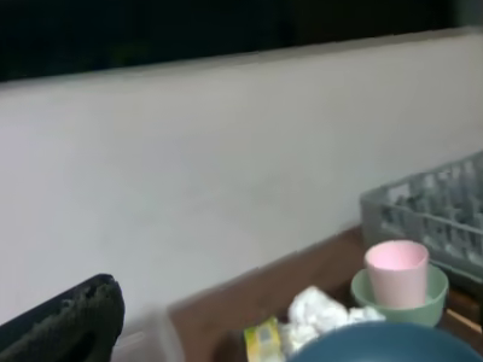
> Operator check: the green bowl at (424, 315) left or right of TCP?
right
> How far does the pink cup at (395, 258) sit from the gripper fingertips? (Unit: millimeters) Leave out the unit.
442
> What's the along-axis gap between the gripper tips and the green bowl at (424, 315)? (Unit: millimeters) Leave out the unit.
257
> How much up-down offset separates the green bowl at (424, 315) from the TCP's approach line in the tool frame? (Unit: millimeters) Leave out the unit. Count up as positive.
-290
